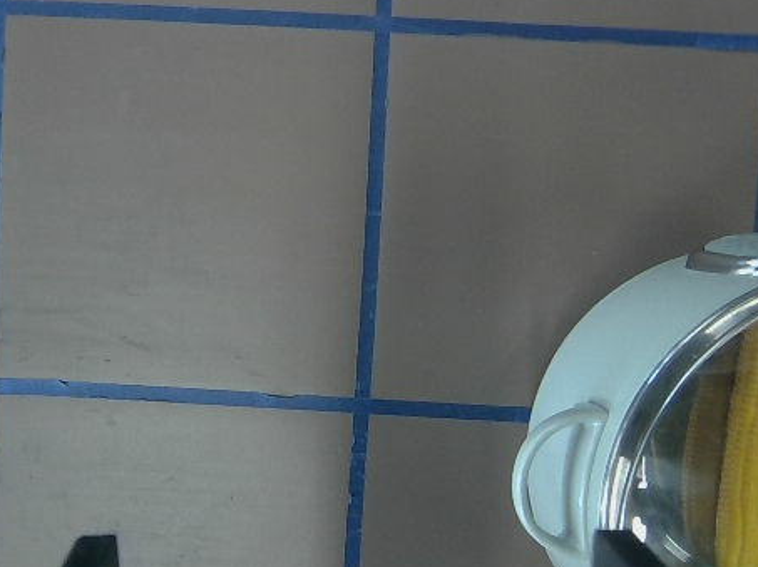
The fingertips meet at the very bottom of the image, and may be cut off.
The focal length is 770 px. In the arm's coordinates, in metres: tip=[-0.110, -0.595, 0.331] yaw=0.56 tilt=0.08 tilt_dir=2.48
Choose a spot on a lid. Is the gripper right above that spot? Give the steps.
Lid: pixel (713, 465)
Spot straight below the gripper: (323, 345)
Offset right in the image ≈ 0.223 m
Offset up in the image ≈ -0.068 m
Image right, in the arm's axes = (cos(yaw), sin(yaw)) = (cos(0.56), sin(0.56)) = (0.847, 0.531)
Image up, in the arm's axes = (-sin(yaw), cos(yaw)) = (-0.531, 0.847)
Move = offset right × image right + offset up × image up = 0.223 × (0.847, 0.531) + (-0.068) × (-0.531, 0.847) = (0.225, 0.061) m
Goal = tip + move = (-0.110, -0.595) + (0.225, 0.061) = (0.115, -0.534) m
Distance to move = √(0.225² + 0.061²) = 0.233 m
Lined up (within 0.02 m)? 0.233 ≥ 0.02, so no
